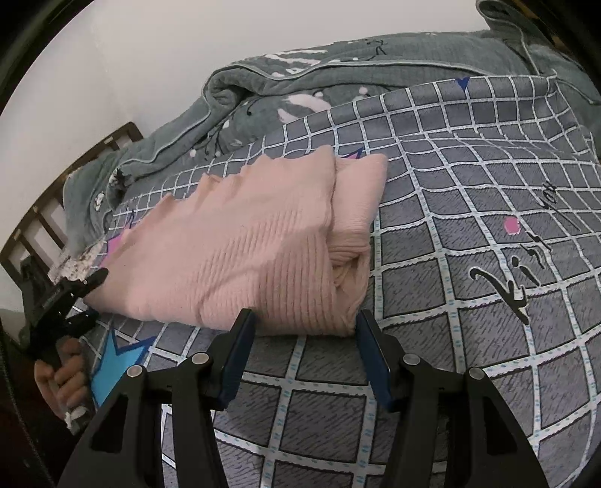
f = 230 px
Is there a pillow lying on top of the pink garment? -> No, nothing is lying on top of the pink garment.
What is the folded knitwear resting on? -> It is resting on a bed with a grey cover patterned with white grid lines.
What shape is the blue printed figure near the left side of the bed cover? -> It is shaped like a pointed star.
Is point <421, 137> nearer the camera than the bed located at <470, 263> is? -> no
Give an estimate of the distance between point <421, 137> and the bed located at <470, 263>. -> 21.8 cm
